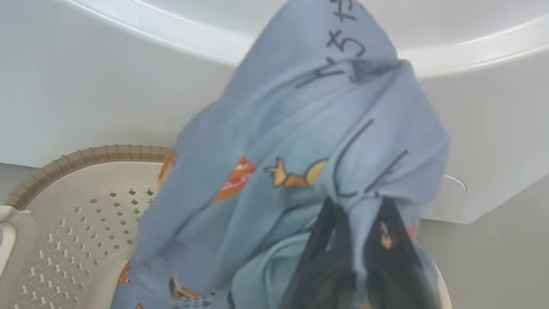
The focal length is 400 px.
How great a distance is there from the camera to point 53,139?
36.1 centimetres

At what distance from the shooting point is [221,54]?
256 mm

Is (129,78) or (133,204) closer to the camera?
(129,78)

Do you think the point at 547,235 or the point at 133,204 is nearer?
the point at 133,204

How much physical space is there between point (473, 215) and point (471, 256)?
1.96 inches

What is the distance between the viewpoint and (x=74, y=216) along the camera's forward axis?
1.089 ft

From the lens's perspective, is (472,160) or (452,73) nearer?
(452,73)

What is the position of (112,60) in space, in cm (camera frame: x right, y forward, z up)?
(-9.8, 26.6, 5.8)

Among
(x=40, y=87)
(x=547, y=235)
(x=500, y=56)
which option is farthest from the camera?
(x=547, y=235)

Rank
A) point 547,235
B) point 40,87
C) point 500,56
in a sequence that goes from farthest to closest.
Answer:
1. point 547,235
2. point 40,87
3. point 500,56

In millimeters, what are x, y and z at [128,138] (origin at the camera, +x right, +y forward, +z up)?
(-113, 346, 13)

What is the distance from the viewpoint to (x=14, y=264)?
29.3cm

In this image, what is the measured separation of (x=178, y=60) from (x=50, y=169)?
0.11m

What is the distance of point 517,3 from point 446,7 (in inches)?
1.62

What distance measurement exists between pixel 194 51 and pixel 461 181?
27.1 cm

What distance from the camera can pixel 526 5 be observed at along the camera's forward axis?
19.7 centimetres

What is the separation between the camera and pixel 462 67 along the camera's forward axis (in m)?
0.23

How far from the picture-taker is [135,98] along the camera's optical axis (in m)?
0.30

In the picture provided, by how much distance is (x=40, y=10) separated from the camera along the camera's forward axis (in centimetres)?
23.7

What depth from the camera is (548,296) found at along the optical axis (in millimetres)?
427

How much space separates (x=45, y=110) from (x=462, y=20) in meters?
0.30

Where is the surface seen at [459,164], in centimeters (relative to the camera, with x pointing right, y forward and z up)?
(16.7, 33.4, -1.1)

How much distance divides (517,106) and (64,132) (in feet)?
1.14
